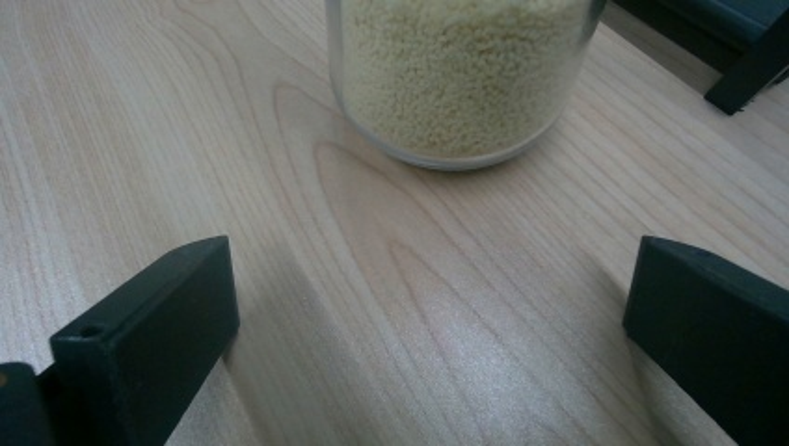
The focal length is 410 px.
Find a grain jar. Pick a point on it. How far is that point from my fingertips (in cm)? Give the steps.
Where the fingertips would meet: pixel (425, 246), depth ≈ 11.2 cm
Grain jar: pixel (456, 69), depth ≈ 7.3 cm
Ahead = object depth - fingertip depth = 7.3 - 11.2 = -3.9 cm
Right of the fingertips ≈ 0.2 cm
Down from the fingertips ≈ -3.4 cm
Straight-line distance = sqrt(ahead^2 + right^2 + down^2) = sqrt((-3.9)^2 + 0.2^2 + (-3.4)^2) = 5.2 cm
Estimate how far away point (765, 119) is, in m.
0.107
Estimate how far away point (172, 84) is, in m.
0.120
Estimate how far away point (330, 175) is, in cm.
10.3
